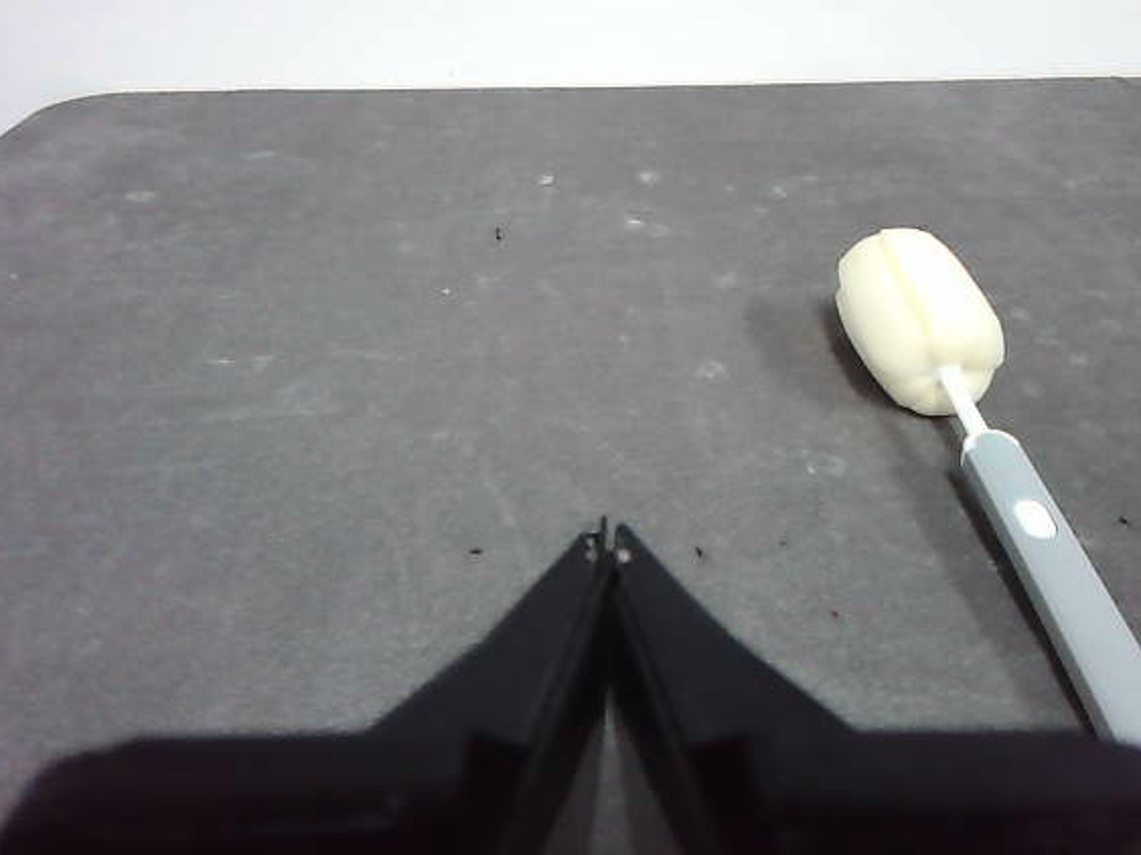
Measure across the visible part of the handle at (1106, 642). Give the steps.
Real size ≈ 2.0 cm
Edge pixels: (1067, 666), (1128, 630)
Size in the image = √((1128 - 1067)² + (666 - 630)²) = 71 px
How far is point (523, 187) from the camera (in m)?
0.556
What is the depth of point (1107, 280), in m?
0.461
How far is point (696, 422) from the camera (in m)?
0.358
